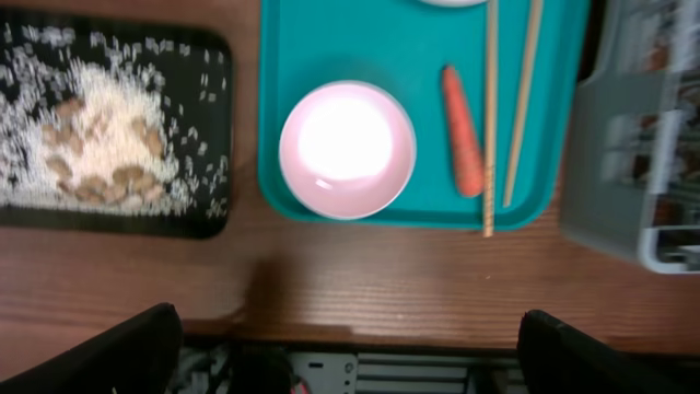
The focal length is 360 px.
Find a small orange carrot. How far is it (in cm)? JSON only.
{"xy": [467, 163], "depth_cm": 34.4}
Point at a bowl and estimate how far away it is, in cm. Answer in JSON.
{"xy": [348, 137], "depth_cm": 34.3}
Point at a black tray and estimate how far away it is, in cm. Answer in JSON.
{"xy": [208, 115], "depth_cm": 34.1}
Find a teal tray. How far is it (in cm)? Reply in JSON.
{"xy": [385, 43], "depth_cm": 34.0}
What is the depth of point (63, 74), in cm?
32.5
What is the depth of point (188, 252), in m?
0.371
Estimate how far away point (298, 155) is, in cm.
32.9
